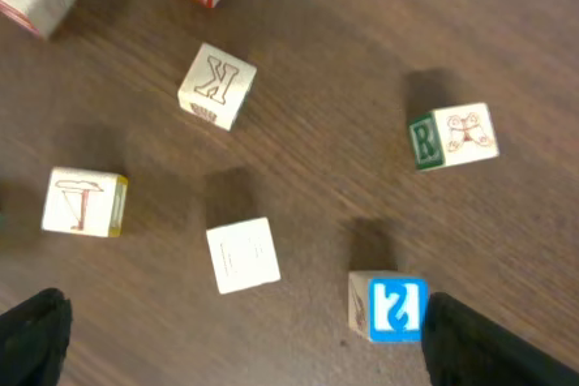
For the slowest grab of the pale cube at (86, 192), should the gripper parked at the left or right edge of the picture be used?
right
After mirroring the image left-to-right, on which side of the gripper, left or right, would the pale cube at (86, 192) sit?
right
